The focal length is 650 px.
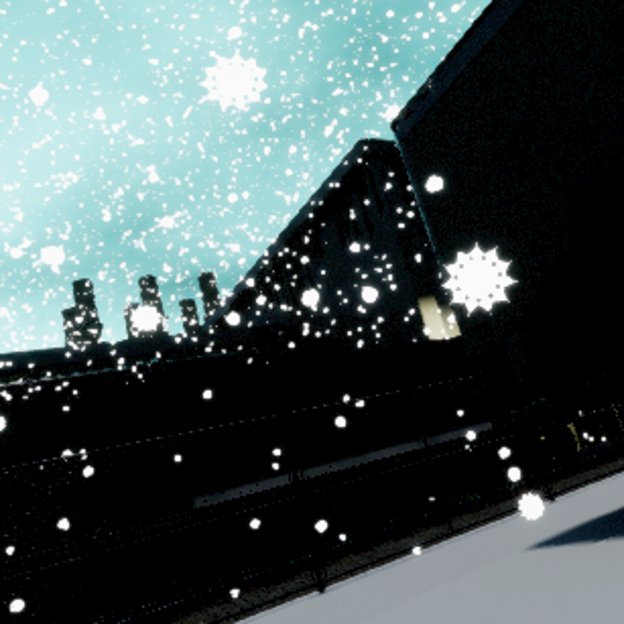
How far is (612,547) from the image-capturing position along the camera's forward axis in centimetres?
368

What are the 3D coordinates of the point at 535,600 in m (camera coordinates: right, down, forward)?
(1.09, 1.38, 3.09)

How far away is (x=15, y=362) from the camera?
29228 millimetres

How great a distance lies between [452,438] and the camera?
52.3 feet

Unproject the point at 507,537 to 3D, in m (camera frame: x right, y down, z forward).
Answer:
(2.70, 3.03, 8.73)

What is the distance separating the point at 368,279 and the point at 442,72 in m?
26.2

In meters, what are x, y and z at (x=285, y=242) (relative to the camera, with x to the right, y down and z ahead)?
(-1.17, -3.92, 36.06)

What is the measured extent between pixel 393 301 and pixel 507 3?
83.6ft

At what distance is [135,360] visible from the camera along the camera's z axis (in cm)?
3182

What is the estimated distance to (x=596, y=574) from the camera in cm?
321

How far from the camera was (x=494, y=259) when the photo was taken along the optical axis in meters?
1.31

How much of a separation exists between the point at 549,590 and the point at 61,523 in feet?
23.0

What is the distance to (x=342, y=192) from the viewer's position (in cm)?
3178

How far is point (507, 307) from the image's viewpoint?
4699mm

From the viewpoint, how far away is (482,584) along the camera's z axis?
13.0 feet
